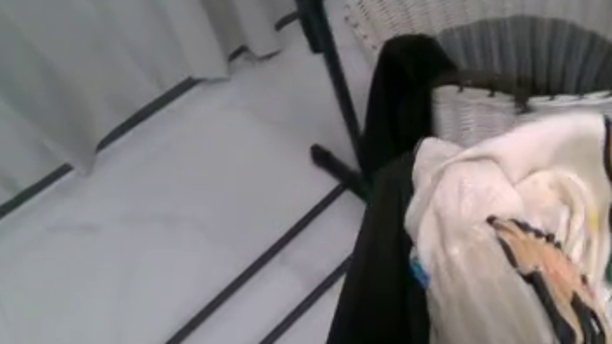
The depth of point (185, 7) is 138 cm.
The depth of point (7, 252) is 137 cm.
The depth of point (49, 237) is 137 cm.
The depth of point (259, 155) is 136 cm.
